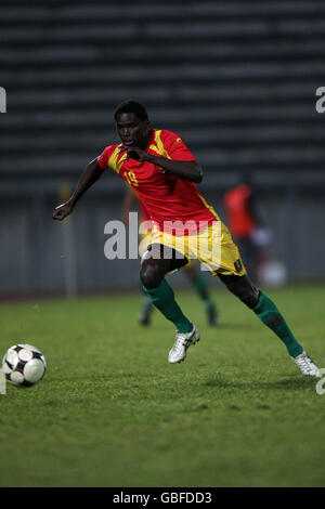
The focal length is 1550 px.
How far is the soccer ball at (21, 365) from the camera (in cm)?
1006.2
